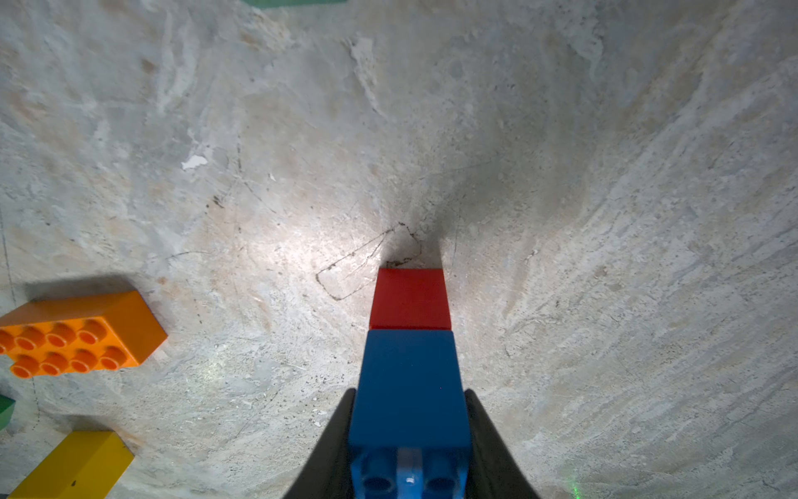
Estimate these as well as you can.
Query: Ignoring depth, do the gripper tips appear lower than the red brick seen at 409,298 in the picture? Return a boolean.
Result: true
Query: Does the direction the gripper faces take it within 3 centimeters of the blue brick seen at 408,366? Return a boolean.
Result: true
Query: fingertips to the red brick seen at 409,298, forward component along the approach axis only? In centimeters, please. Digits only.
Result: 3.5
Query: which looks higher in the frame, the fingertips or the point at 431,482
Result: the fingertips
